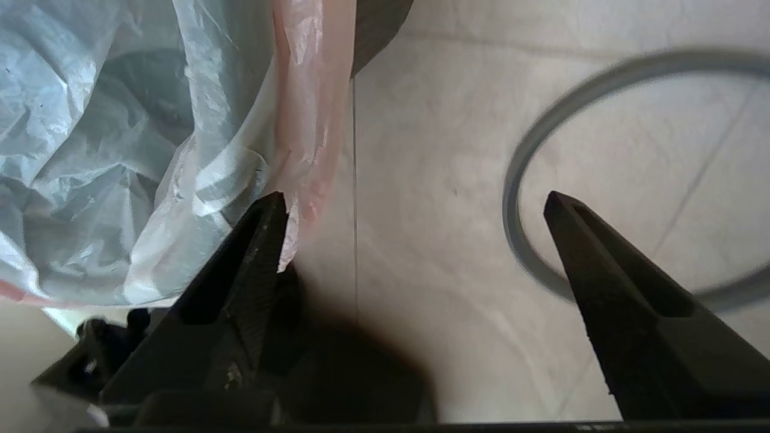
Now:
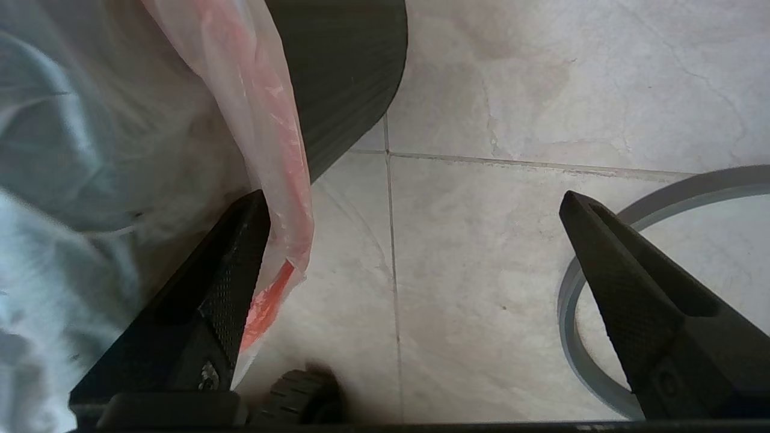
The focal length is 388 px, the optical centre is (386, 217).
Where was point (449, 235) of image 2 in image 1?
[409, 116]
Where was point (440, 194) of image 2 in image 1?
[403, 72]
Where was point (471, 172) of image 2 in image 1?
[433, 50]
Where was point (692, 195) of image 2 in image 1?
[629, 76]
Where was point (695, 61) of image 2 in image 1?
out of view
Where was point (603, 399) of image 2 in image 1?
[537, 280]
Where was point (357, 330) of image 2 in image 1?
[317, 217]
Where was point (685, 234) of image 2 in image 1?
[620, 118]
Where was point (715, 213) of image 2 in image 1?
[647, 97]
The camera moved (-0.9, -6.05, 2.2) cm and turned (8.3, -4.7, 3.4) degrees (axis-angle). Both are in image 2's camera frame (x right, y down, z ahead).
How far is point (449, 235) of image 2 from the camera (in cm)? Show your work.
Match in image 1: (409, 116)
Lens distortion: small
With the camera's turn undone = (409, 116) rotated by (-8.3, 4.7, -3.4) degrees = (436, 172)
Parallax in y = 172 − 235 = -63 px
Pixels from centre = 172 − 217 = -45 px
Depth = (focal length × move down − pixels from centre × move ahead) ÷ parallax = (388 × (-6.05) − (-45) × 2.2) ÷ (-63) = (-2347.4 − (-99)) ÷ (-63) = -2248.4 ÷ (-63) = 35.7 cm
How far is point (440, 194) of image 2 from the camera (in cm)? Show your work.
Match in image 1: (403, 72)
Lens distortion: small
With the camera's turn undone = (403, 72) rotated by (-8.3, 4.7, -3.4) degrees = (427, 131)
Parallax in y = 131 − 194 = -63 px
Pixels from centre = 131 − 217 = -86 px
Depth = (focal length × move down − pixels from centre × move ahead) ÷ parallax = (388 × (-6.05) − (-86) × 2.2) ÷ (-63) = (-2347.4 − (-189.2)) ÷ (-63) = -2158.2 ÷ (-63) = 34.3 cm
